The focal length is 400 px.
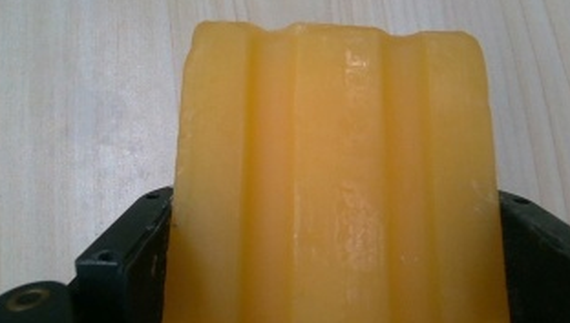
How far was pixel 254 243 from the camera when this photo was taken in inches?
3.02

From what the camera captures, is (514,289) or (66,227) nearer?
(514,289)

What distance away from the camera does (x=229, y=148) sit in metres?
0.081

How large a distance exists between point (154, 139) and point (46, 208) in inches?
2.19

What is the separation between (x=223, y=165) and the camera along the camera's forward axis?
0.262 feet

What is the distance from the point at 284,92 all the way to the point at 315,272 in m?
0.037

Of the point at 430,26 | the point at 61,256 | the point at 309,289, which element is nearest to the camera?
the point at 309,289

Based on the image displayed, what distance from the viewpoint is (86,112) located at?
18.3cm

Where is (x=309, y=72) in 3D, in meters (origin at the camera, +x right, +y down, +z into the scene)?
(0.005, -0.019, 0.083)

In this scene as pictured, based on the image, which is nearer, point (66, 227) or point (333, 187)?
point (333, 187)

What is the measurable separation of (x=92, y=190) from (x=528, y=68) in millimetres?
209

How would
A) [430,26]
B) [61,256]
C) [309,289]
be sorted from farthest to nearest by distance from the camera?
[430,26], [61,256], [309,289]

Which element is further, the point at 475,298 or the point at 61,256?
the point at 61,256

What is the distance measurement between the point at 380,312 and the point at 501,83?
0.507ft

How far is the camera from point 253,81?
0.086 meters

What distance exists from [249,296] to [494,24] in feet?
0.599

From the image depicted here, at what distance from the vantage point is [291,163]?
0.258 ft

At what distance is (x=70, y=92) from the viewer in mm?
185

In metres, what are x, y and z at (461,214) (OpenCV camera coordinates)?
(0.035, 0.010, 0.077)

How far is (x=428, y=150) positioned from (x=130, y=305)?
0.205 feet

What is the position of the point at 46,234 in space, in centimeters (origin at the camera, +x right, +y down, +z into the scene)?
(-10.4, 3.2, 17.2)

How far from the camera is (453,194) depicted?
78mm

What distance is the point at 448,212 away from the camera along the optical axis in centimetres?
7.7
